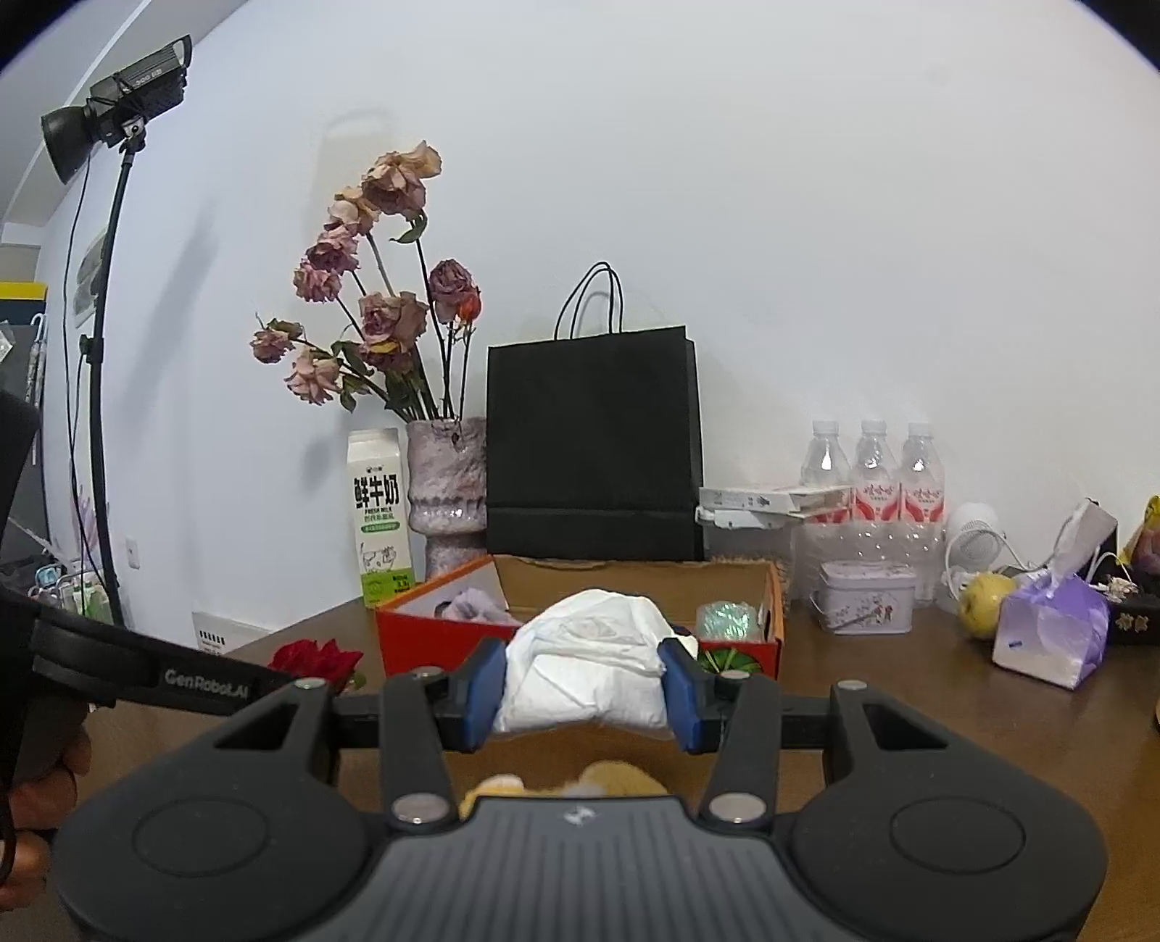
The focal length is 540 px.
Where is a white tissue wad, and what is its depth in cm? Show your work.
Location: (586, 659)
Edge pixels: (508, 662), (660, 659)
Apparent size = sqrt((660 - 508)^2 + (662 - 659)^2) = 152 px
Real size ≈ 3.6 cm
Depth = focal length * real size / apparent size = 540 * 3.6 / 152 = 12.8 cm
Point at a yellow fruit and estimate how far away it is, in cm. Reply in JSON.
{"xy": [984, 593], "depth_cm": 41.8}
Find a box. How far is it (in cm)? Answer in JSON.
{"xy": [412, 639], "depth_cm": 41.6}
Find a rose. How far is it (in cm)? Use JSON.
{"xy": [299, 659], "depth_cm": 22.0}
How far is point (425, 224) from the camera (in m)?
0.477
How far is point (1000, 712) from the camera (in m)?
0.299
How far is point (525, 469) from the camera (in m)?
0.625
